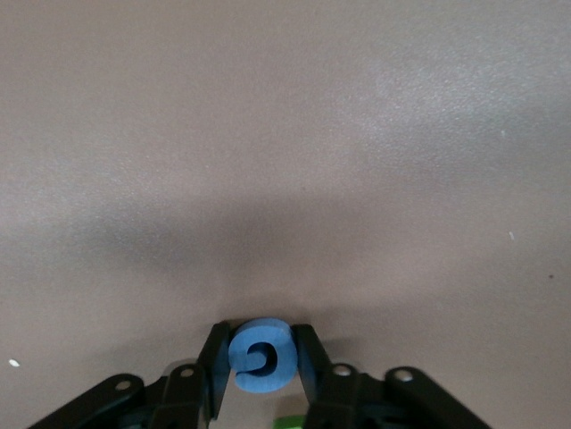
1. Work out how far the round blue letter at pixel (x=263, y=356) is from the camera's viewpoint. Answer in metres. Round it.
The round blue letter at pixel (x=263, y=356) is at a depth of 0.15 m.
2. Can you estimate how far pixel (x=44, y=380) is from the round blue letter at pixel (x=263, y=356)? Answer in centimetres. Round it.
The segment joining the round blue letter at pixel (x=263, y=356) and pixel (x=44, y=380) has a length of 11 cm.
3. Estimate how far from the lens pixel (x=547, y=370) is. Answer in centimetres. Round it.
The estimated depth of pixel (x=547, y=370) from the camera is 15 cm.
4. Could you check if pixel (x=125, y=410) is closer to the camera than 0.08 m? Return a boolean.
False
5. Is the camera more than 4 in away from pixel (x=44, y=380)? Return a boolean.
True
